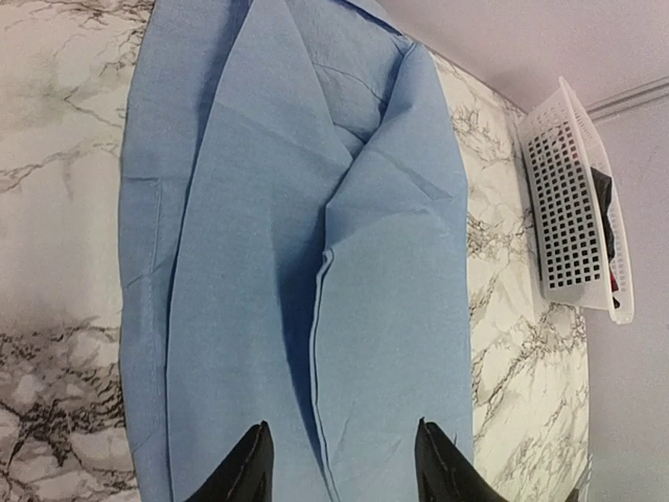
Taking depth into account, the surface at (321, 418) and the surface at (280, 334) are 0.05 meters apart.
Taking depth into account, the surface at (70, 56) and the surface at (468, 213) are 0.35 meters apart.
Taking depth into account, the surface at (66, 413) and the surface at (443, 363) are 0.25 meters apart.
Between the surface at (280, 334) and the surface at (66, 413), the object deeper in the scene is the surface at (280, 334).
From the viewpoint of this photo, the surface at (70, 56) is 0.14 meters away.
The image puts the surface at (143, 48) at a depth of 0.16 meters.
